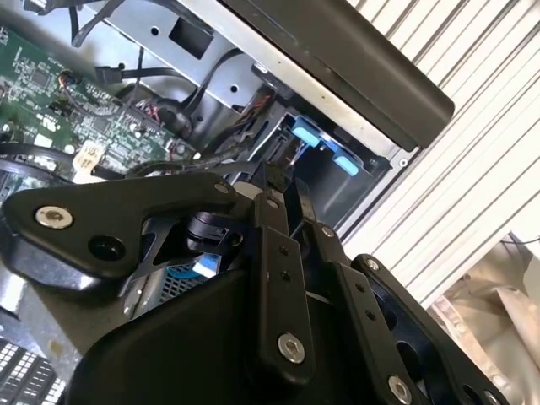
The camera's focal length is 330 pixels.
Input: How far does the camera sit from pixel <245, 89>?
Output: 9.2 in
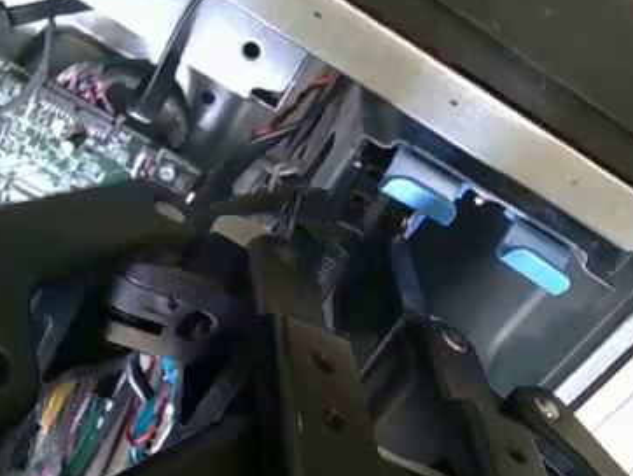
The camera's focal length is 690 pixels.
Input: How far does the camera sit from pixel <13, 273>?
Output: 3.1 in
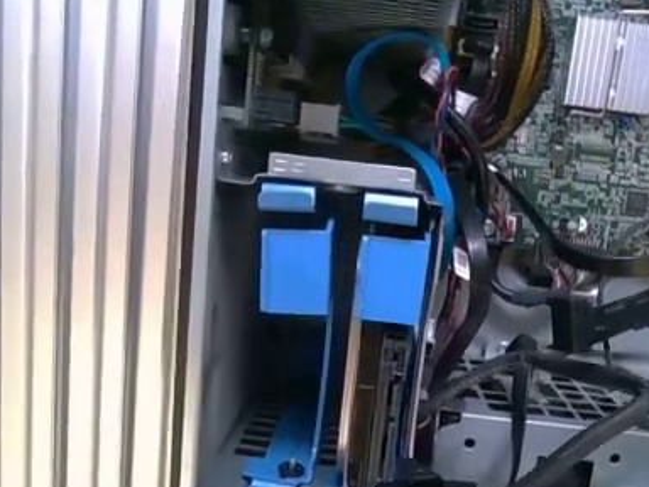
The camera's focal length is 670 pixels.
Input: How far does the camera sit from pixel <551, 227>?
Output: 13.0 in
